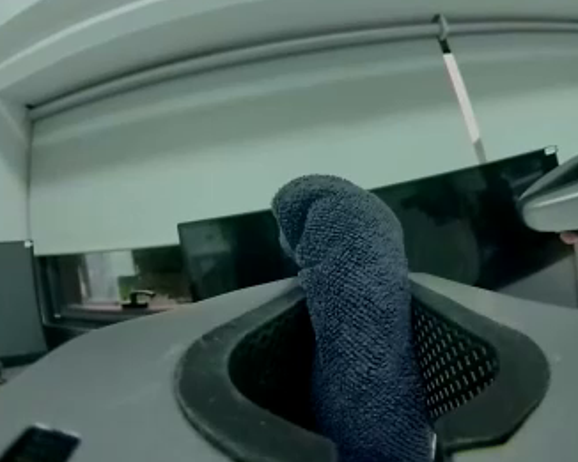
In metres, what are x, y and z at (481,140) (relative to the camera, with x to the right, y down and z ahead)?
(0.630, -0.267, 0.702)

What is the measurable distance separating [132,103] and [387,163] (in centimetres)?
94.4

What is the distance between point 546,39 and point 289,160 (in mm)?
1224

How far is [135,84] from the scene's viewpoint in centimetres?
86.9

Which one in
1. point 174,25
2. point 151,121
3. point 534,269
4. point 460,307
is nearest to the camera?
point 460,307

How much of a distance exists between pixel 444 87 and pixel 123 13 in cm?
113.0

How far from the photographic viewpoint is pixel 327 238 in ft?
0.304

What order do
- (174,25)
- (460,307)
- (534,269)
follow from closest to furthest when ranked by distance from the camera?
(460,307), (534,269), (174,25)

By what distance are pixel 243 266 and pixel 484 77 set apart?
98.6 centimetres

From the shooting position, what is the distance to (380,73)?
743 mm

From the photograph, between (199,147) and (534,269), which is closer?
(534,269)

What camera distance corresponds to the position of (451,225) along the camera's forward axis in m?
0.345

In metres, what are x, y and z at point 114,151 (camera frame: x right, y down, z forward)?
(-0.648, -0.247, 0.911)

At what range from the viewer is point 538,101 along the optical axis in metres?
0.644

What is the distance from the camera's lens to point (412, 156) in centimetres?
74.6

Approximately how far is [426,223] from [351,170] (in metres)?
0.464

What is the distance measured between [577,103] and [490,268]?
3.378ft

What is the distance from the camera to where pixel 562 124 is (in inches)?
24.91

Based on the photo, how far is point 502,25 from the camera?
0.614 m

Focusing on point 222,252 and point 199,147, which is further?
point 199,147

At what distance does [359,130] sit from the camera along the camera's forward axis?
2.515 ft

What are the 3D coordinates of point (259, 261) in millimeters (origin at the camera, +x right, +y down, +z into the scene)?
(-40, 42, 390)

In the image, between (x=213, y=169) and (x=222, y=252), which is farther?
(x=213, y=169)
